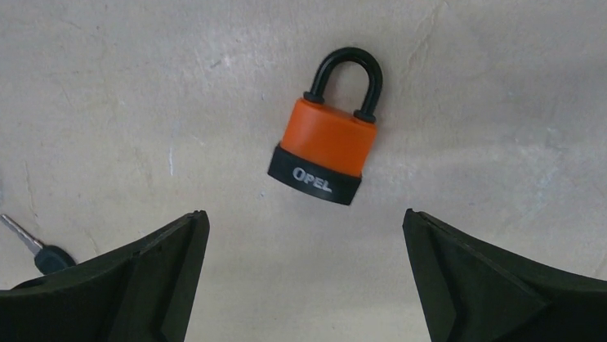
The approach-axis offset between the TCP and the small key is 0.050 m.
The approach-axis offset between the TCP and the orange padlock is 0.041 m.
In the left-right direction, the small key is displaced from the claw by 0.178 m to the left.
